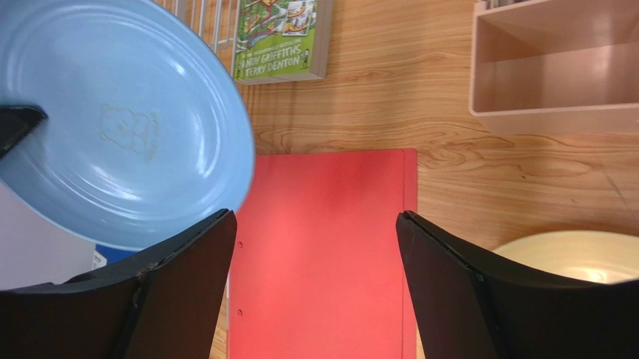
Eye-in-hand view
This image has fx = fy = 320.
If the frame stays fixed, which way must the picture move to put the light blue plate seen at [134, 163] in the centre, right or left?
Right.

Looking at a transparency of this image from its reverse side, is the light blue plate seen at [134, 163] to the right or left?
Right.

